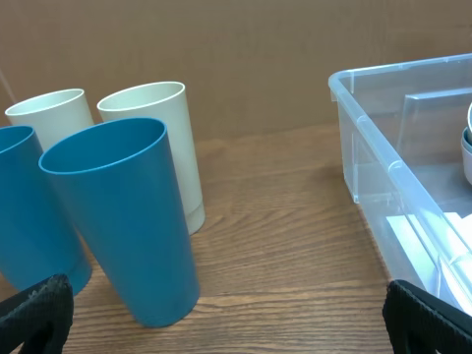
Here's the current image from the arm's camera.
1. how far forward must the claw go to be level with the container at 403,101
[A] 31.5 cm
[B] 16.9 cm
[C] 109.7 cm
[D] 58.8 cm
A
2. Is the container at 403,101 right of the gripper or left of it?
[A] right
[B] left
A
